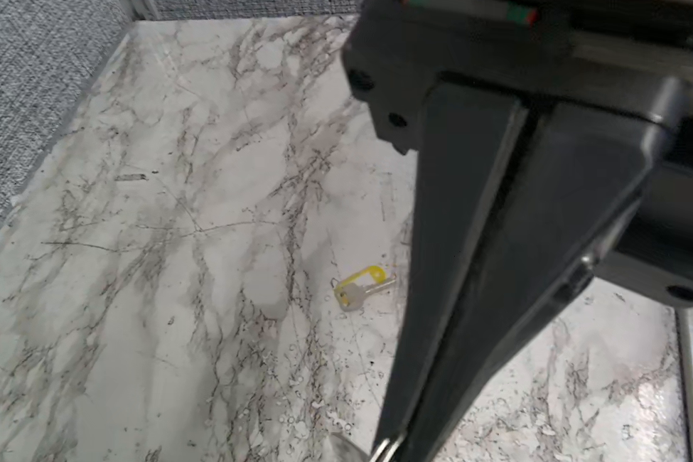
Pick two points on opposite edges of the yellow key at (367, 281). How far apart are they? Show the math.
True span ~ 5.1 cm
Endpoints: (338, 302), (385, 270)
Apparent span = sqrt((385 - 338)**2 + (302 - 270)**2) = 57 px
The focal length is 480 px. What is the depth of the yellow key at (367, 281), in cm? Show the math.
Distance = focal length * true span / apparent span = 480 * 5.1 / 57 = 42.9 cm
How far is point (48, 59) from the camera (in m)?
0.665
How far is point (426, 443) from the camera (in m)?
0.102
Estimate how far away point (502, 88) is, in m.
0.098
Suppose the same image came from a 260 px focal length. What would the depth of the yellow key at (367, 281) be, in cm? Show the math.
Distance = focal length * true span / apparent span = 260 * 5.1 / 57 = 23.3 cm
